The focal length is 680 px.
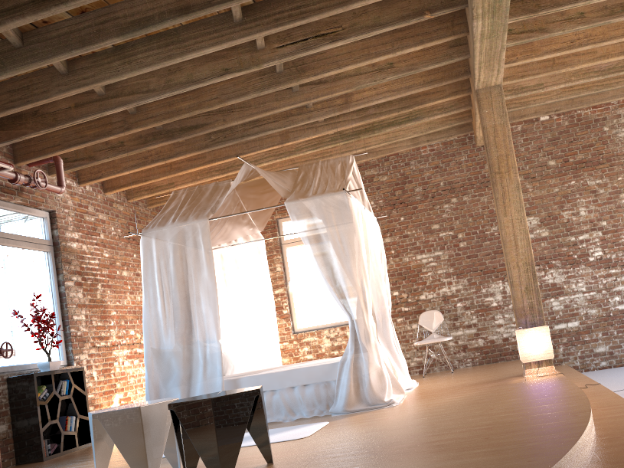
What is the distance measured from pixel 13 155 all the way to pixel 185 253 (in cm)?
224

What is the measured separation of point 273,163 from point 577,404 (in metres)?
6.37

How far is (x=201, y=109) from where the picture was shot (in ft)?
23.1

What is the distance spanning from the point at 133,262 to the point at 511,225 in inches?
207

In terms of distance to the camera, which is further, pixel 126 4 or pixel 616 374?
pixel 616 374

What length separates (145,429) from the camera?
13.6ft

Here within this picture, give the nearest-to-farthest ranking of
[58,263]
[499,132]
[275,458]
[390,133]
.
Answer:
[275,458], [499,132], [58,263], [390,133]

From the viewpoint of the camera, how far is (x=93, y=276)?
8.52m

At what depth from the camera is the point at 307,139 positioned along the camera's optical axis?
8645 millimetres

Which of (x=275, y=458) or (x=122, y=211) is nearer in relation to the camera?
(x=275, y=458)

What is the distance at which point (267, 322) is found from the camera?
28.0 feet

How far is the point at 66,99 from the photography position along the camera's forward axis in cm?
675

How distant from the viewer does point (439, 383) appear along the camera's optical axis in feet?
25.4

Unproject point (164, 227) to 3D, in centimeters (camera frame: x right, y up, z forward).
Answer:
(-150, 6, 703)

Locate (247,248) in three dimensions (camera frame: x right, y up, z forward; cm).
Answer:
(-82, -19, 871)

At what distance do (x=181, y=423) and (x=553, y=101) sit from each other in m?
7.17

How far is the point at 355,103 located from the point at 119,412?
4.83 m

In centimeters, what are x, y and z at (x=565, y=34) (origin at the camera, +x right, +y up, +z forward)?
(277, 219, 739)

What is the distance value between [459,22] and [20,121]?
4.34 metres

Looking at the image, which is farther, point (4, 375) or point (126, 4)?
point (4, 375)

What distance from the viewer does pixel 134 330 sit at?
921 centimetres

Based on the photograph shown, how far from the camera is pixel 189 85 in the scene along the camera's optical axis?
6451 mm

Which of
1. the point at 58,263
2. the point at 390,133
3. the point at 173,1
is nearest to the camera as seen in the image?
the point at 173,1
